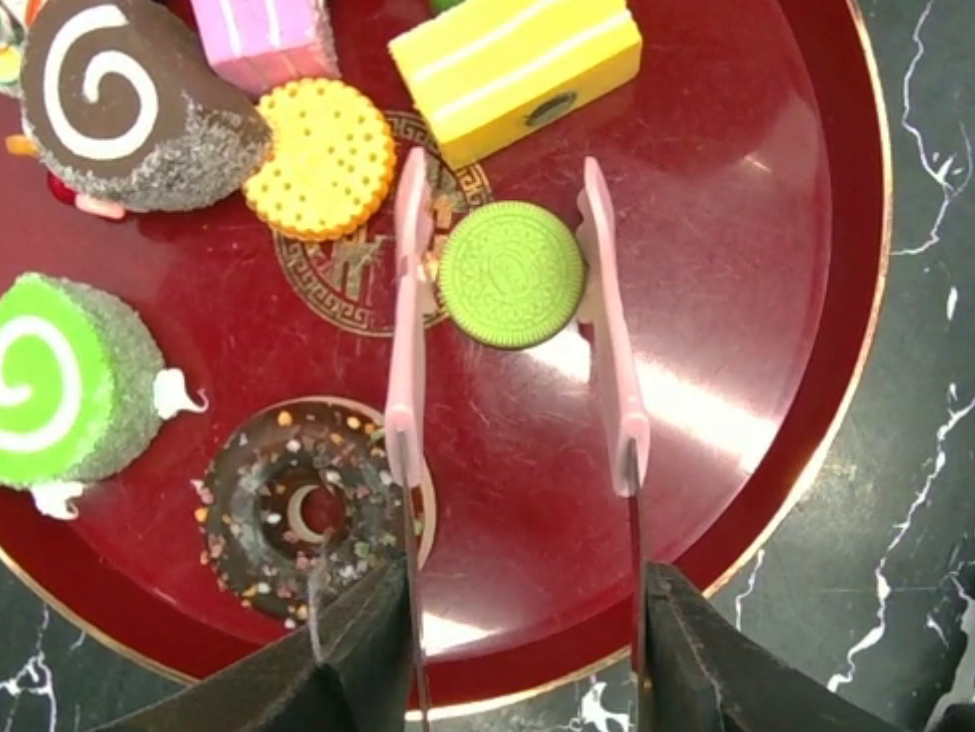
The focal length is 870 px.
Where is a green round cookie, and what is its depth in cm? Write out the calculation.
Position in the image: (512, 267)
Edges: (511, 203), (511, 347)
Size in pixels = 347 - 203 = 144 px
Real size ~ 4.4 cm
Depth = focal length * real size / size in pixels = 870 * 4.4 / 144 = 26.6 cm
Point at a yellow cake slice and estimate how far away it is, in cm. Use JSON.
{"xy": [522, 53], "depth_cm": 24.1}
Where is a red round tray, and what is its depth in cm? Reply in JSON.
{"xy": [735, 143], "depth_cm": 27.1}
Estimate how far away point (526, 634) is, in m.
0.28
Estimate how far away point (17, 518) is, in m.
0.26
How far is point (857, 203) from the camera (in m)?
0.26
